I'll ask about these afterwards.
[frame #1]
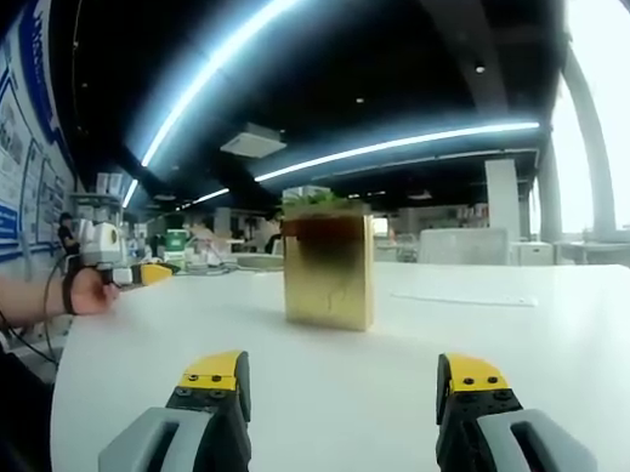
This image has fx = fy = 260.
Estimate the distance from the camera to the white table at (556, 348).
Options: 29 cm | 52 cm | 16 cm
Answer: 16 cm
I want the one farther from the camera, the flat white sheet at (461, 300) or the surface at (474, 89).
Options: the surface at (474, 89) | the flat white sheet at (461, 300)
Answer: the surface at (474, 89)
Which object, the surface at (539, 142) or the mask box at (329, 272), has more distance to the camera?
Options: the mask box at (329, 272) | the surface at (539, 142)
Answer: the surface at (539, 142)
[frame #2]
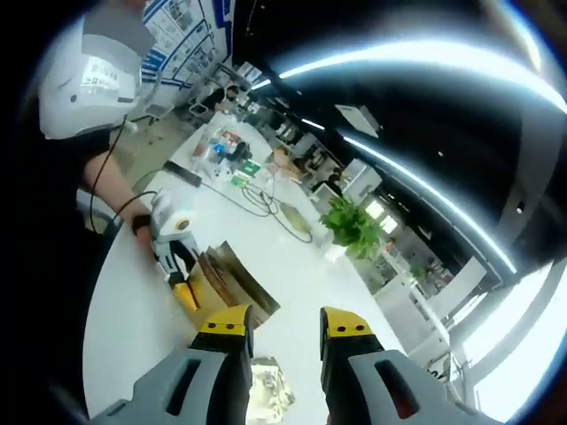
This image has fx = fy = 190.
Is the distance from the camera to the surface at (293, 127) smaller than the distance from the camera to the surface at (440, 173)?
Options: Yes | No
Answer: No
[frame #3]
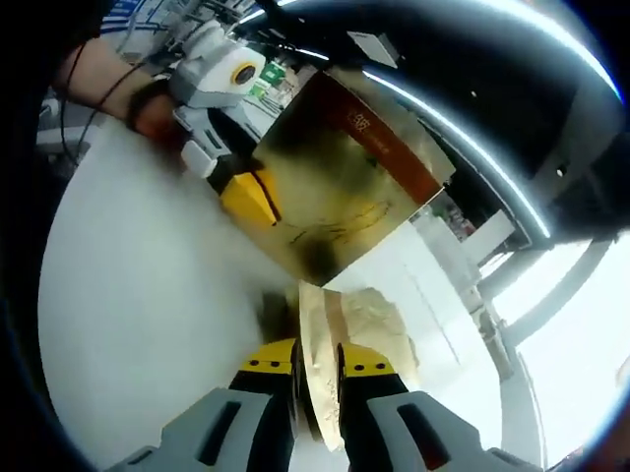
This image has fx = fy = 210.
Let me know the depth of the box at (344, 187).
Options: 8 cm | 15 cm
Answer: 15 cm
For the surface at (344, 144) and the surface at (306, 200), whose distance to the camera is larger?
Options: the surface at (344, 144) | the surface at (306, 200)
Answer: the surface at (306, 200)
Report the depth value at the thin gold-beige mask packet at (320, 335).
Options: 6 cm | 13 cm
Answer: 13 cm
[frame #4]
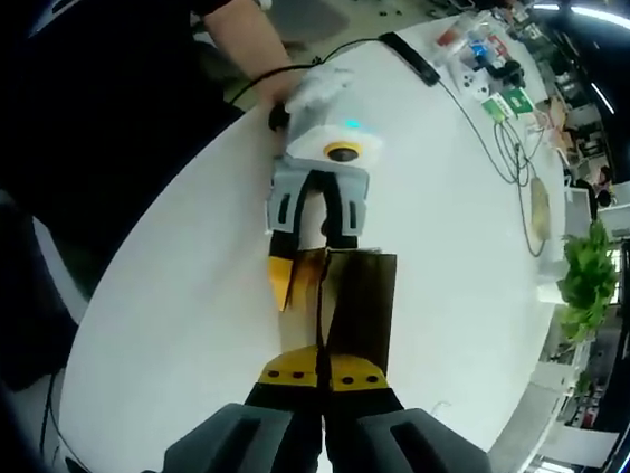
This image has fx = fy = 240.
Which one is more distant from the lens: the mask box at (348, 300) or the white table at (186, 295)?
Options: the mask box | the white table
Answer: the white table
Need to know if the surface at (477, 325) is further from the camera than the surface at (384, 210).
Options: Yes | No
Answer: Yes
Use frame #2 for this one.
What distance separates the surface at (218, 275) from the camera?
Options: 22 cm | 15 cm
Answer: 22 cm
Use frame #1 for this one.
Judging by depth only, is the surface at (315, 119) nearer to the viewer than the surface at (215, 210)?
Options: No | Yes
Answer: Yes
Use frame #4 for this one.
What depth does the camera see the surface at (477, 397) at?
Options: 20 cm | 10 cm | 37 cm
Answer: 37 cm
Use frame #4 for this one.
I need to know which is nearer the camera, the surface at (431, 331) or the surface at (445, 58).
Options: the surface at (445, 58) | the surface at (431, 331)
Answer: the surface at (431, 331)
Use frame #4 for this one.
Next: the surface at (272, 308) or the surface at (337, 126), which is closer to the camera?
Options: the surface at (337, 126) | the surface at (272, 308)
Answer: the surface at (337, 126)
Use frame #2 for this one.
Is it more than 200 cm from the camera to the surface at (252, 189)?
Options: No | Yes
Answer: No
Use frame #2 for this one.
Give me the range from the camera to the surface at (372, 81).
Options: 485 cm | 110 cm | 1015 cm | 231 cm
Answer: 231 cm
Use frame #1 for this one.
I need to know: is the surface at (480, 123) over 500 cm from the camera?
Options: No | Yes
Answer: No
